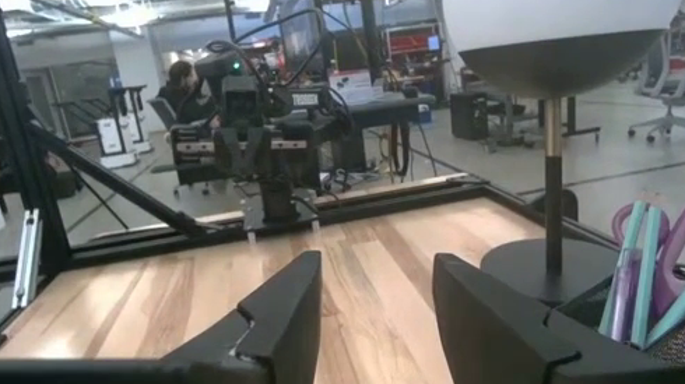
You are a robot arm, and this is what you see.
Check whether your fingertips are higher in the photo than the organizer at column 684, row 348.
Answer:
Yes.
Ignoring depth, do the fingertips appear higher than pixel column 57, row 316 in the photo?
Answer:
Yes.
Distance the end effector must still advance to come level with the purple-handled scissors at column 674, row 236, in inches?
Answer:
The remaining forward travel before the fingers are even with the purple-handled scissors at column 674, row 236 is 6.4 inches.
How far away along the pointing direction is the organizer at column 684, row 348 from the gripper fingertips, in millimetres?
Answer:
The axial distance from the jaws to the organizer at column 684, row 348 is 115 millimetres.
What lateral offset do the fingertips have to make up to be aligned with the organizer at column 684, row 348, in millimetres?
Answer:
With respect to the gripper tips, the lateral displacement of the organizer at column 684, row 348 is 190 millimetres right.
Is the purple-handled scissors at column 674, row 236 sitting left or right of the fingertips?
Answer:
Relative to the end effector, the purple-handled scissors at column 674, row 236 falls on the right.
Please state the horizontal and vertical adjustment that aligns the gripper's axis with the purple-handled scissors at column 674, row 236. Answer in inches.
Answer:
In the end effector's frame, pointing the fingers straight at the purple-handled scissors at column 674, row 236 calls for a shift of 8.1 inches right and 2.8 inches down.
